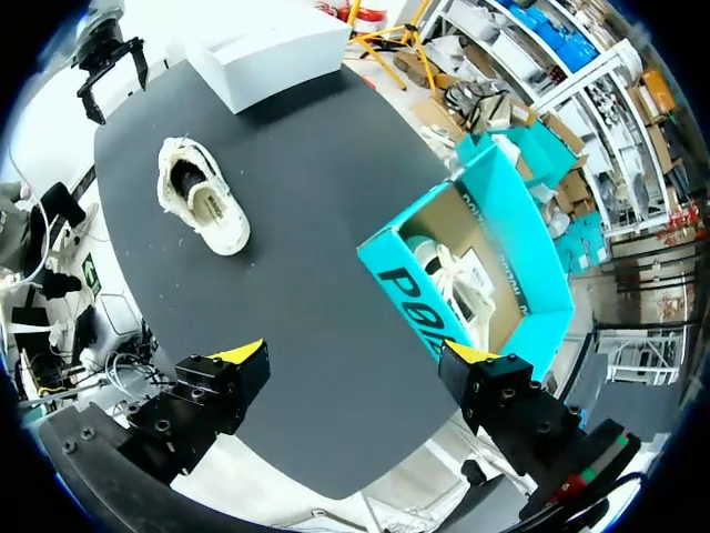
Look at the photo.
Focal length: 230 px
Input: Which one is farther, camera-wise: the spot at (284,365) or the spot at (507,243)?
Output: The spot at (507,243) is further.
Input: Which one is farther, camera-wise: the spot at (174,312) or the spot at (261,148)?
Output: The spot at (261,148) is further.
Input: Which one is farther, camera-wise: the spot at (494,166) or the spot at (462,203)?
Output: The spot at (462,203) is further.
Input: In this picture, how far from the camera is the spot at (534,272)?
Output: Estimated at 40.4 centimeters.
